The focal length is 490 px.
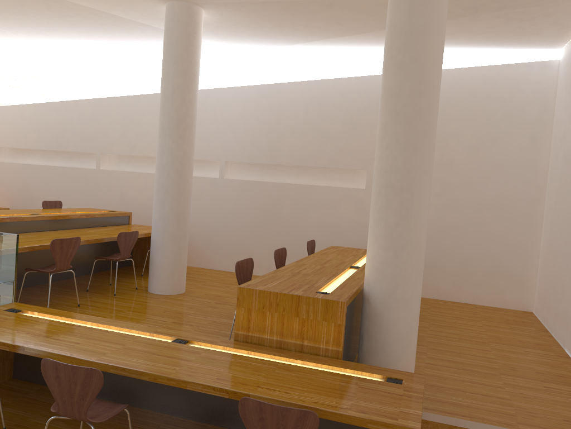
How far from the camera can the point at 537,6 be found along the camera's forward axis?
462cm

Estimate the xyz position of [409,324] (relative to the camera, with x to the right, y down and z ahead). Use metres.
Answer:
(0.89, 0.79, 3.56)

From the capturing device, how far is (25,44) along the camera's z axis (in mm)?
7879

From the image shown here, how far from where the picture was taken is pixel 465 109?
20.9 feet

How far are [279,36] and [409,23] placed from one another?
3.17 m

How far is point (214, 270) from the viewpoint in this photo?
7.40 m

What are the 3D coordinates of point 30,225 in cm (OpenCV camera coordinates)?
(-282, 13, 549)

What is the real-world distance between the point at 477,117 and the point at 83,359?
543cm

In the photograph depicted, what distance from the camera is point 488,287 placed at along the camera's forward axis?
6347 mm

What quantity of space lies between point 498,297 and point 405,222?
353cm

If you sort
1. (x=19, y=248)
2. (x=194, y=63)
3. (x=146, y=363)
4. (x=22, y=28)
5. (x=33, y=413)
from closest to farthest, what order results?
(x=146, y=363) → (x=33, y=413) → (x=19, y=248) → (x=194, y=63) → (x=22, y=28)

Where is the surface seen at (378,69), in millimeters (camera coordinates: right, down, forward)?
(1284, -1989, 6798)

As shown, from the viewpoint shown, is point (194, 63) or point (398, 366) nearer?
point (398, 366)

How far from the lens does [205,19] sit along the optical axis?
235 inches

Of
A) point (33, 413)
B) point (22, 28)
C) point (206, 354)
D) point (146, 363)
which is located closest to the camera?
point (146, 363)

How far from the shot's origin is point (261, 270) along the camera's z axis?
726 cm

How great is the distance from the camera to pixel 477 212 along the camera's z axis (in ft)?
20.9

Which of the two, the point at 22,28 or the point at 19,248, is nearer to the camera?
the point at 19,248

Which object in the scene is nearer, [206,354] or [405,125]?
[206,354]

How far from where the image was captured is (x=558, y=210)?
17.8ft

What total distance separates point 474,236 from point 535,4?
285cm

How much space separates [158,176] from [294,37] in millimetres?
2494

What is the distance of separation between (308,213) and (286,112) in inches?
57.9
